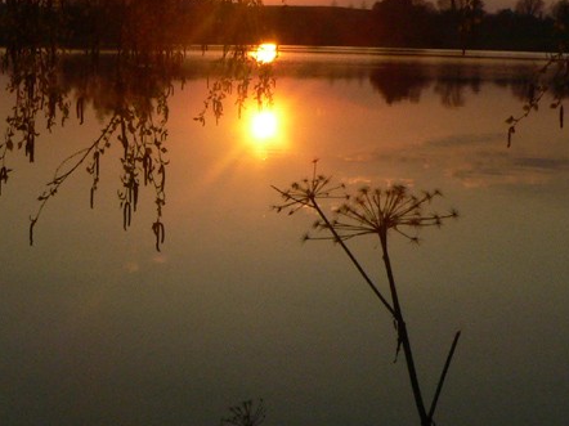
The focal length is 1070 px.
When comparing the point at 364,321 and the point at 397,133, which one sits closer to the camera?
the point at 364,321

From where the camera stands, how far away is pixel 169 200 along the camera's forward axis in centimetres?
1263

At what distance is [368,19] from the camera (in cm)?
1204

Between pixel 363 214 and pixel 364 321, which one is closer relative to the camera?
pixel 363 214

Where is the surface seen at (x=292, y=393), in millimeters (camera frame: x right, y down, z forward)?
(51, 1101, 6519)

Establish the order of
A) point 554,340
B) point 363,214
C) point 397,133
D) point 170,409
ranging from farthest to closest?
point 397,133 > point 554,340 > point 170,409 > point 363,214

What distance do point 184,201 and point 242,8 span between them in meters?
9.23

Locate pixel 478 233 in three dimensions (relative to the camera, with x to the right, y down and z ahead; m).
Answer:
(1.98, 0.21, 10.95)

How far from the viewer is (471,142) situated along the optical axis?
17257mm

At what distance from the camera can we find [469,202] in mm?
12437

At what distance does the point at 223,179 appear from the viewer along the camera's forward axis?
13.9 meters

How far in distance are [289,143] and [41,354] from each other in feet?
32.6

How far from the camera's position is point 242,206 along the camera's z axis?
12.4 meters

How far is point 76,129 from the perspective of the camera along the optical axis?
17.3 metres

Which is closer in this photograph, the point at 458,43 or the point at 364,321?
the point at 458,43

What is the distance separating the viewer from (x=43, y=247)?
10057 millimetres

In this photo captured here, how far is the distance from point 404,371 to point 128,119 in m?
4.27

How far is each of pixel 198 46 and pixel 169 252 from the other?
677cm

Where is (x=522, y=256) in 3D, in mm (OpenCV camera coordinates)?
(2231, 412, 10090)

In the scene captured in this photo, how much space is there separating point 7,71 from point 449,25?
1364 millimetres

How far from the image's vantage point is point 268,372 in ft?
22.4

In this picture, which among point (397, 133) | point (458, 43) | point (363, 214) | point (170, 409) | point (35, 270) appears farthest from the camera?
point (397, 133)

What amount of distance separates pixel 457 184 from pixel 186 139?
5420 millimetres
